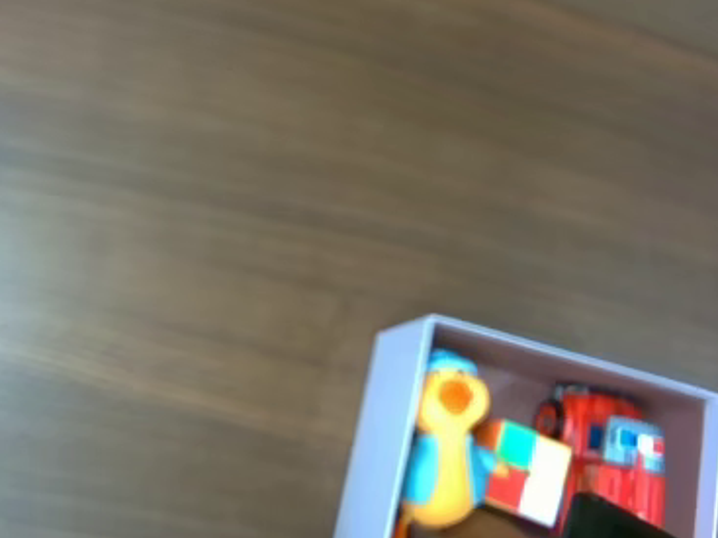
Subtracting the depth of the point at (x=16, y=415) from that of the point at (x=591, y=145) gives 16.7 centimetres.
From the viewpoint of this photo, the point at (x=40, y=386) is 37.4 centimetres away.
The distance between the lens and the point at (x=349, y=398) is 43.2 centimetres.
The 3D distance between the point at (x=224, y=278) and the point at (x=349, y=398) comes to 11.7 centimetres.
From the viewpoint of this photo, the point at (x=153, y=509) is 37.9 centimetres away.
